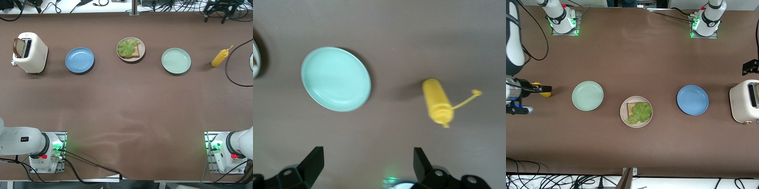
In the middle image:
Q: Based on the wrist camera image, which vertical direction must the end effector shift to point directly at the yellow squeeze bottle @ (437, 102)?
[A] up
[B] down
Answer: A
The yellow squeeze bottle @ (437, 102): still ahead of the fingertips after they advance 9.7 centimeters in the direction they face?
[A] Yes
[B] No
Answer: A
